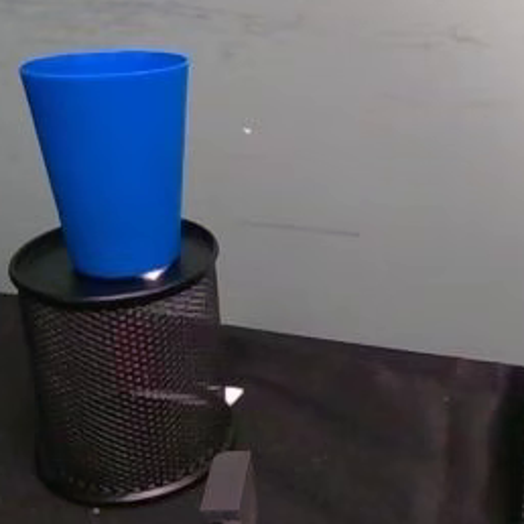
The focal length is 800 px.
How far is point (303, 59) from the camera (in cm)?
68.6
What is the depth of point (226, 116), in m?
0.726
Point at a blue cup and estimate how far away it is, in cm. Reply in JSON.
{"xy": [108, 108], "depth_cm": 28.0}
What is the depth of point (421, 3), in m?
0.642
